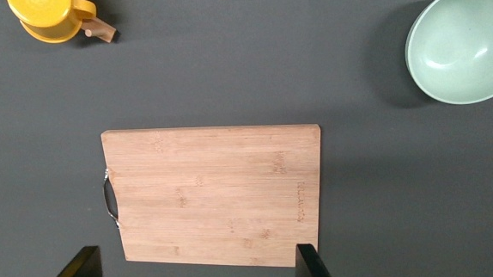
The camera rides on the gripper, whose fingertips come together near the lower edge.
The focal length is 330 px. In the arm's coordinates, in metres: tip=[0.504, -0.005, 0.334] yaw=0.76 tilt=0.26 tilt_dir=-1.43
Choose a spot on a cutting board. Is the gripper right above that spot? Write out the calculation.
Cutting board: pixel (209, 194)
Spot straight below the gripper: (249, 114)
Offset right in the picture ≈ -0.059 m
Offset up in the picture ≈ -0.127 m
Picture right, in the arm's axes = (cos(yaw), sin(yaw)) = (cos(0.76), sin(0.76)) = (0.725, 0.689)
Picture up, in the arm's axes = (-sin(yaw), cos(yaw)) = (-0.689, 0.725)
Move = offset right × picture right + offset up × picture up = -0.059 × (0.725, 0.689) + (-0.127) × (-0.689, 0.725) = (0.045, -0.133) m
Target = tip + move = (0.504, -0.005) + (0.045, -0.133) = (0.549, -0.138) m
Distance to move = √(0.045² + (-0.133)²) = 0.140 m
Lined up (within 0.02 m)? 0.140 ≥ 0.02, so no
